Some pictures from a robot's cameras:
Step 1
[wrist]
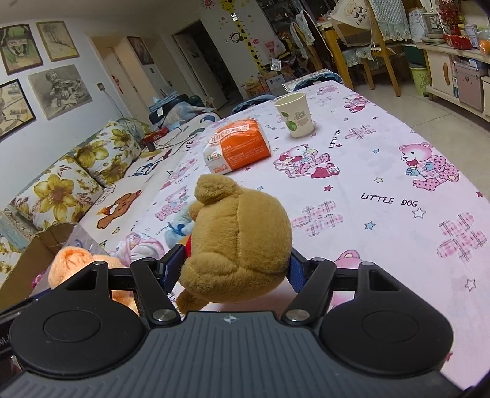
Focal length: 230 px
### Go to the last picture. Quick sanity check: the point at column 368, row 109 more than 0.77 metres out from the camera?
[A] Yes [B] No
[B]

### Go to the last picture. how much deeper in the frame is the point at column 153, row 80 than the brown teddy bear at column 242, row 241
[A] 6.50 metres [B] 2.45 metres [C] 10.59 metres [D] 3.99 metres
[B]

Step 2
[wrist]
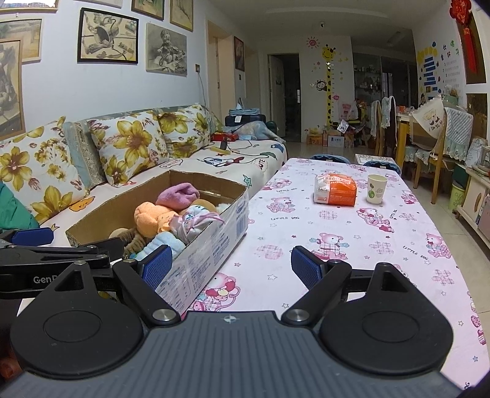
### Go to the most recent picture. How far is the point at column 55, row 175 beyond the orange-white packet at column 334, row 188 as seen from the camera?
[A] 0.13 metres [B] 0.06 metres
[A]

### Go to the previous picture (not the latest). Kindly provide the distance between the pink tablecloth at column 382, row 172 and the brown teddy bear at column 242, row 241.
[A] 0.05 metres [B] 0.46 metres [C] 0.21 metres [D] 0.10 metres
[C]

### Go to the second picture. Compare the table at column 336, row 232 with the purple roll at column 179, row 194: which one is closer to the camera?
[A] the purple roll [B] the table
[A]

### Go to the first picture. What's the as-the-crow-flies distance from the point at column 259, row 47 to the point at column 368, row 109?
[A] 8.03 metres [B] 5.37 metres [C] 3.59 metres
[C]

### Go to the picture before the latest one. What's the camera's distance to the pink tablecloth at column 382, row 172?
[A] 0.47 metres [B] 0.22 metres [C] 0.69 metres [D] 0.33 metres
[B]

